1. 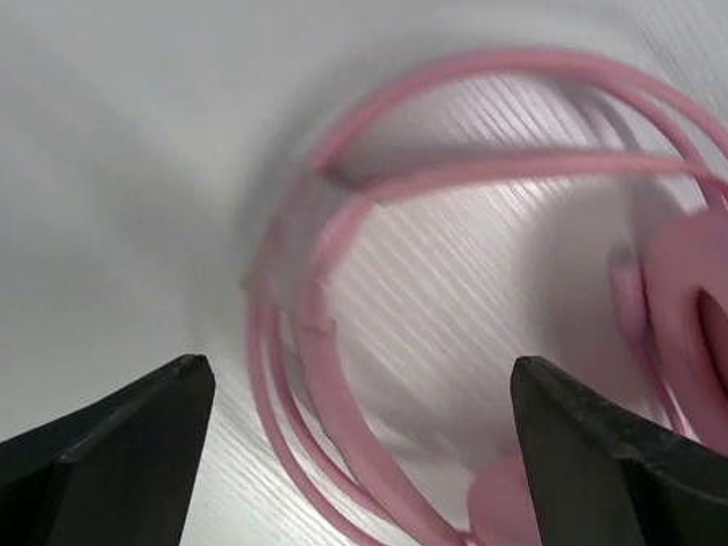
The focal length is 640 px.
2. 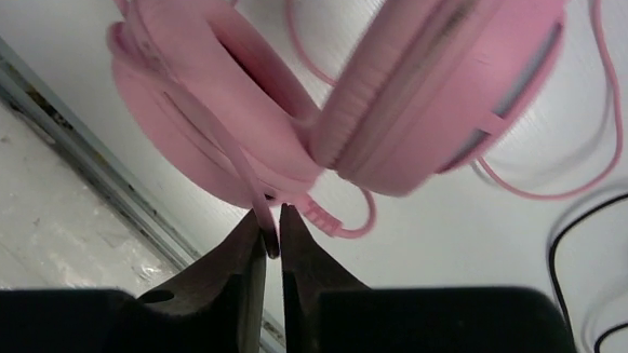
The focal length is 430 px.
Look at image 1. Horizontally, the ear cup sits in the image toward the right.
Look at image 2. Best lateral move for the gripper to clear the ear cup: right.
